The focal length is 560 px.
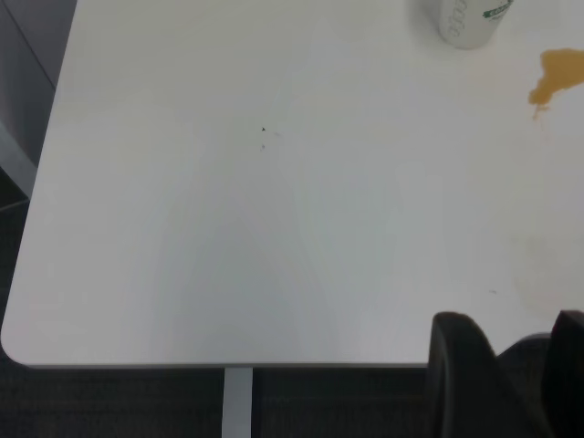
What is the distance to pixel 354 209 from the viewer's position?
0.528 meters

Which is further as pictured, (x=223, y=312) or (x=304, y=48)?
(x=304, y=48)

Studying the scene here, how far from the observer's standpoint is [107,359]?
47.0 cm

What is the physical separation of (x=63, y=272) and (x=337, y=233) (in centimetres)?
24.9

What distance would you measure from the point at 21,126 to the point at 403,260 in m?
0.448

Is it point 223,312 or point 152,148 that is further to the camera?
point 152,148

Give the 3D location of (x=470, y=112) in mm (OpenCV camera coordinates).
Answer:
(176, -116, 575)

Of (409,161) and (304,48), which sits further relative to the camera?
(304,48)

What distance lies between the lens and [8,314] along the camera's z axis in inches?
19.25

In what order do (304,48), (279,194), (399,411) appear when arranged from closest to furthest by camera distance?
(279,194) → (304,48) → (399,411)

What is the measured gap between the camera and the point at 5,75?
2.211ft

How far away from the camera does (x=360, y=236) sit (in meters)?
0.515

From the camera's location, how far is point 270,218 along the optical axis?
1.721 feet

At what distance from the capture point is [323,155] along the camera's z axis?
555 millimetres

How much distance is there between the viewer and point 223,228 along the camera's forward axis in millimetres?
521

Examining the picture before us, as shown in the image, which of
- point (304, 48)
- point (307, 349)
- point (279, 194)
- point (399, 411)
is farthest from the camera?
point (399, 411)

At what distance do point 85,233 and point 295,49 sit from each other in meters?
0.295

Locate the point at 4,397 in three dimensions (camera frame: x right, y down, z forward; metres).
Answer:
(-0.731, 0.428, 1.402)

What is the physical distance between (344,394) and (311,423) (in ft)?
0.345

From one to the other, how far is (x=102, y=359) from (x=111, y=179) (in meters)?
0.176

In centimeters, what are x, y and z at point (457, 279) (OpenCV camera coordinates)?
(14.1, 4.8, 49.5)

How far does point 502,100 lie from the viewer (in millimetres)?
581

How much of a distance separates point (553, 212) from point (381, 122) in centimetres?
18.4
